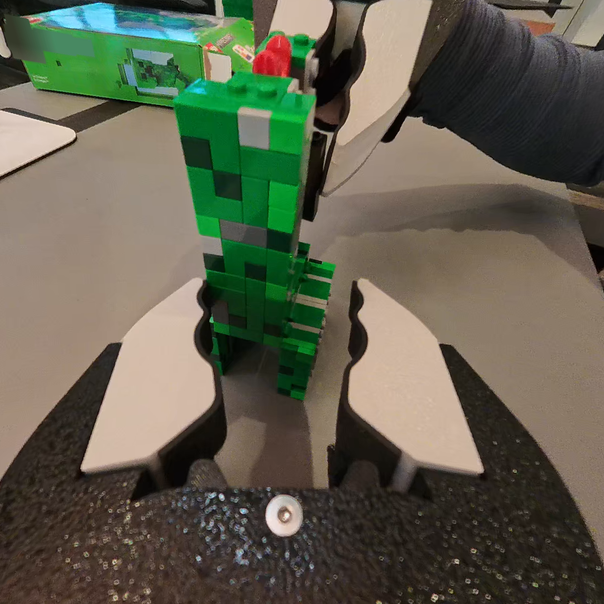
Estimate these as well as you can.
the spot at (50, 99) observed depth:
41 cm
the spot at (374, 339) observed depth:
9 cm
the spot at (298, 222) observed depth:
10 cm
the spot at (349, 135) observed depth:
13 cm
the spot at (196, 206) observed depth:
9 cm
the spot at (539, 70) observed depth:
22 cm
